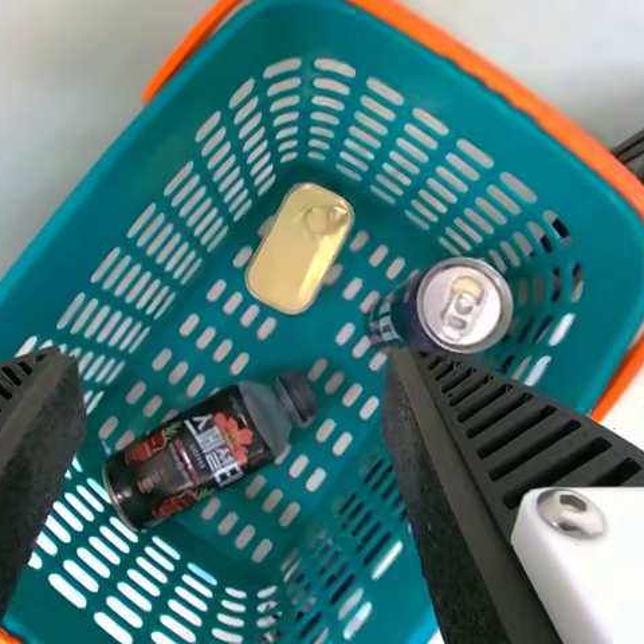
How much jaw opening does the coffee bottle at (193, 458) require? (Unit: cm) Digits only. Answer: 6.2
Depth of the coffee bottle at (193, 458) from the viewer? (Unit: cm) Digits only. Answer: 36.9
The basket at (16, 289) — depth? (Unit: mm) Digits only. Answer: 246
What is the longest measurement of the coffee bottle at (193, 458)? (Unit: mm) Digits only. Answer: 161
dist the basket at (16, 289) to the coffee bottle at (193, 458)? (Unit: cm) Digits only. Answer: 18.0
